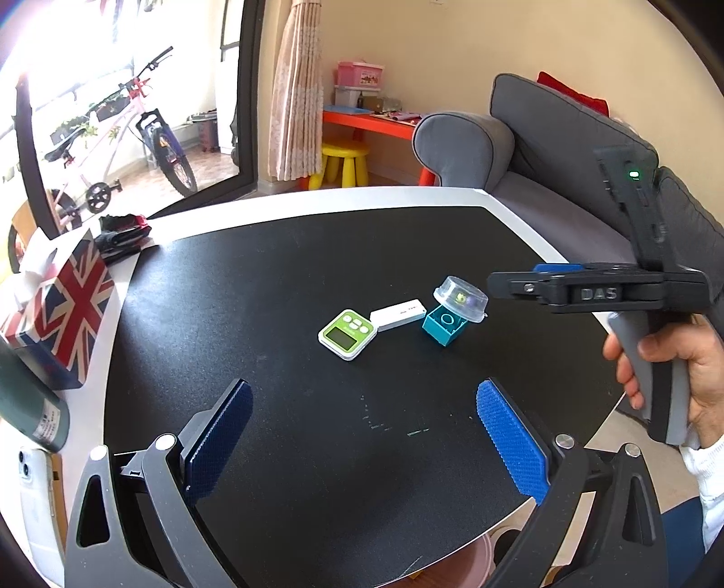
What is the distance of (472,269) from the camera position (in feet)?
1.186

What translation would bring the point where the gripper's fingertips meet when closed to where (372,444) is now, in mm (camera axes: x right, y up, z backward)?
(5, -69, -62)

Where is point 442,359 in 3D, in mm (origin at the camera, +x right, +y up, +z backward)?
(73, -50, -255)

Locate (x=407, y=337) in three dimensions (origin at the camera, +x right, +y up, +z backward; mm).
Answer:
(41, -29, -269)

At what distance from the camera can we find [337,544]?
5.38 inches

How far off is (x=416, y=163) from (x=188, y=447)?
169.4 cm

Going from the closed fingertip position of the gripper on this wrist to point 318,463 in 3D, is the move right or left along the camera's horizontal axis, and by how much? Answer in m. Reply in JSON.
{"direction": "left", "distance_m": 0.034}

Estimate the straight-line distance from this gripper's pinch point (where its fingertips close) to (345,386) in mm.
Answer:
101

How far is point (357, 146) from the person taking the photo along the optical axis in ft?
4.298

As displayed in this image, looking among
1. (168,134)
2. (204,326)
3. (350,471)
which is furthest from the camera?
(168,134)

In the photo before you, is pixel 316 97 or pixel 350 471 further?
pixel 316 97

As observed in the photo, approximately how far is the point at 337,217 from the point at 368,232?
0.198 ft

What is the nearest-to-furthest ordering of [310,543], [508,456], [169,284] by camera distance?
[508,456]
[310,543]
[169,284]

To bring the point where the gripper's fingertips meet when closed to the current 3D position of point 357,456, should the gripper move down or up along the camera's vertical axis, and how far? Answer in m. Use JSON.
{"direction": "down", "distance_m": 0.076}

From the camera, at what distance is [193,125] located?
169.3 cm

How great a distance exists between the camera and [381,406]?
0.216m

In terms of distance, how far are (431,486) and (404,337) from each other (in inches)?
5.58

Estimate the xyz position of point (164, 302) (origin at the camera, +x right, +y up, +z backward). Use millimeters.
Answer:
(-228, 5, -257)

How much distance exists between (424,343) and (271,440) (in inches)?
6.49

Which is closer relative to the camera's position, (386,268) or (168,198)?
(386,268)

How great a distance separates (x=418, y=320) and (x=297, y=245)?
0.184 metres

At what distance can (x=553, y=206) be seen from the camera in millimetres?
711

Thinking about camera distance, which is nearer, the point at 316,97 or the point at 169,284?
the point at 169,284

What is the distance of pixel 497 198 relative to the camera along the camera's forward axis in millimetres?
626

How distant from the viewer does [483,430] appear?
207mm

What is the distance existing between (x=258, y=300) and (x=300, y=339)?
0.070 metres

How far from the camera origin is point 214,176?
1521 mm
